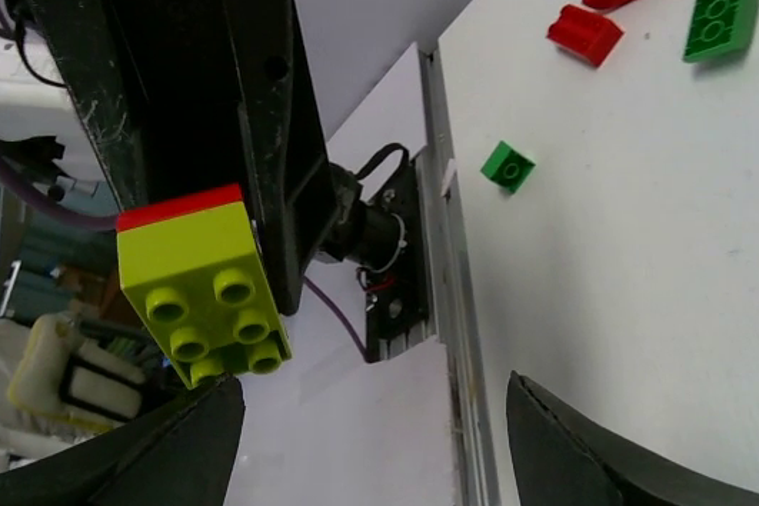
- Should a rope on the small green lego at (x=508, y=169) be pulled rightwards to centre it in the frame?
= no
- To crop the small green lego at (x=508, y=169) out of this picture while leaving the small green brick at (x=723, y=19) in, which edge, right or left, should the crop come from?
= left
